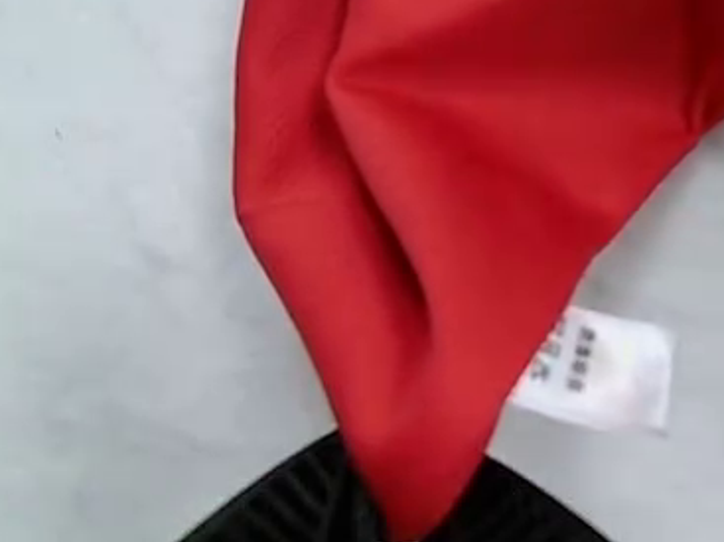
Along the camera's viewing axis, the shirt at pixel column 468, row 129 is 5 in out.
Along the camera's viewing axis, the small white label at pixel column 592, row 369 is 6 in out.
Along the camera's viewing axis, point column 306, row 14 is 6 in out.
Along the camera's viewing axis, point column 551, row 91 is 5 in out.
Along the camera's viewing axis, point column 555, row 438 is 6 in out.
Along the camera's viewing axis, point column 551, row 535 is 4 in out.
